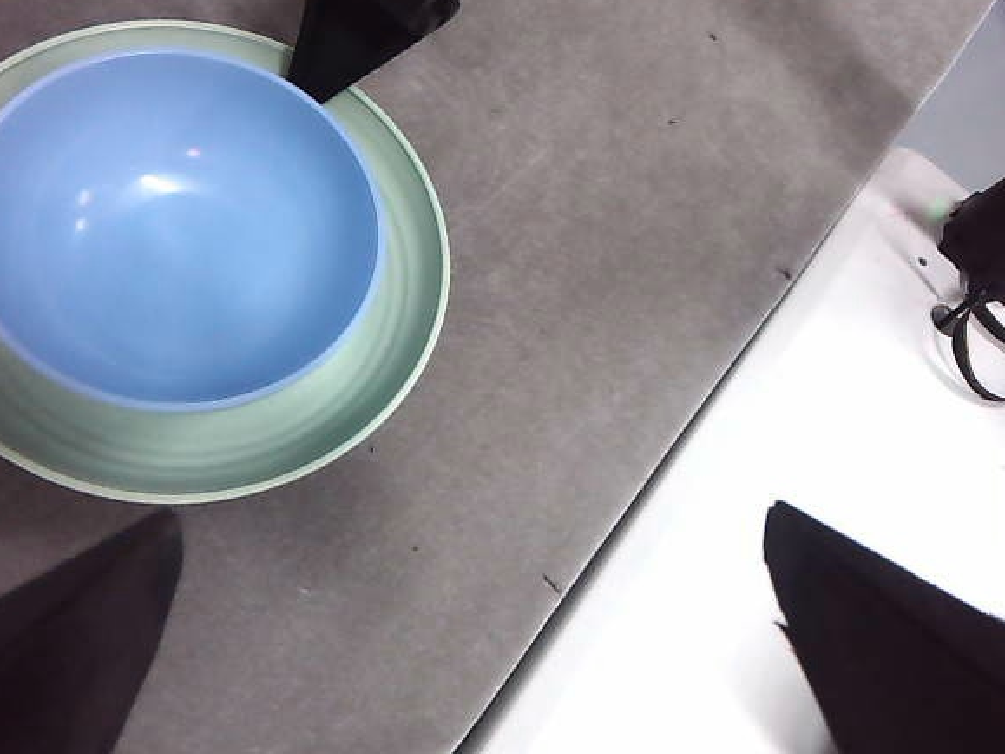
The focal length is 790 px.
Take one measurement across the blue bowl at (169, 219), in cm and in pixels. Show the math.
Real span ≈ 13.3 cm
Edge pixels: (168, 51), (168, 409)
Apparent span = 409 - 51 = 358 px
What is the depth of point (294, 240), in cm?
33.0
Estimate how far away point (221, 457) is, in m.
0.298
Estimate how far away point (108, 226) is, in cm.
31.7
